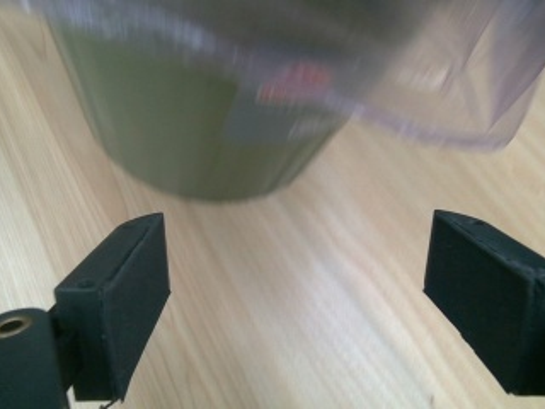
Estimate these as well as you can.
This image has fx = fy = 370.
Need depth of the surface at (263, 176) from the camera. 20.4 centimeters or so.
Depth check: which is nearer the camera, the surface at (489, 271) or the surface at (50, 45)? I'd say the surface at (489, 271).
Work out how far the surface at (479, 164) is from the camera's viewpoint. I'd estimate 30.0 centimeters.
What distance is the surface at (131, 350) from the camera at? 7.4 centimeters, roughly.
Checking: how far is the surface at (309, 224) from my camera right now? It's 23.0 centimeters away.
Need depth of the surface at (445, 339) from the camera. Depth: 21.6 centimeters.
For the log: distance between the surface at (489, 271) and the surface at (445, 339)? roughly 16.4 centimeters
